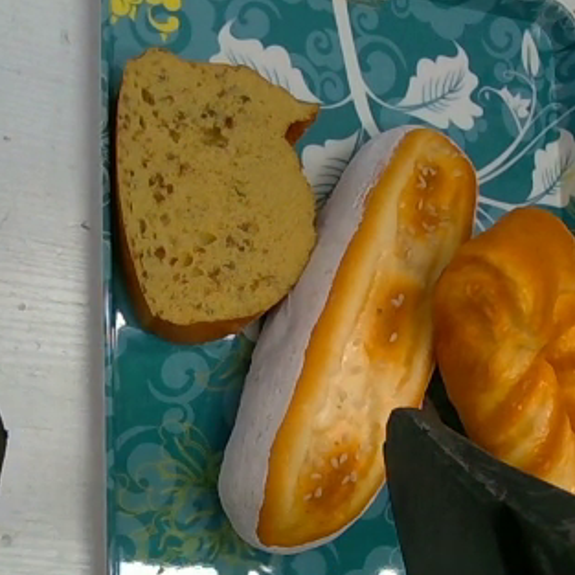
Operator: Quick check: the toast slice at <208, 197> wider than 1.7 inches? Answer yes or no.
Robot: yes
Operator: How far back from the lens is the toast slice at <208, 197>? Roughly is fine.
Robot: 12 inches
